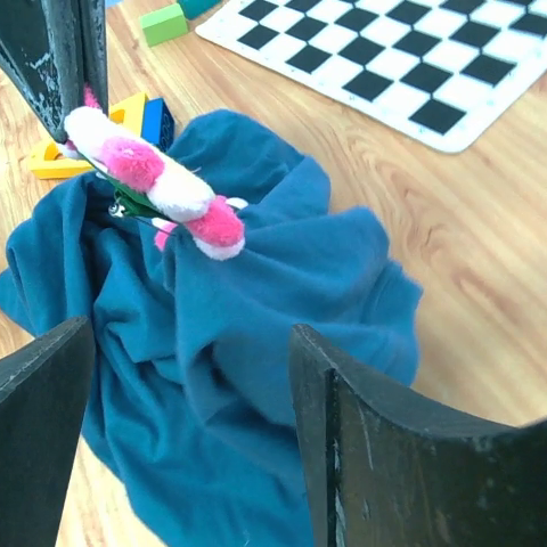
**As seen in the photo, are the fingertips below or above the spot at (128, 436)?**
above

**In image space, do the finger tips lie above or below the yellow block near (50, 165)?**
below

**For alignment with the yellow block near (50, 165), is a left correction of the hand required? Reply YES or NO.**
YES

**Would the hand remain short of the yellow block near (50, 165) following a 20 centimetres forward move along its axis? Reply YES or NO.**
YES

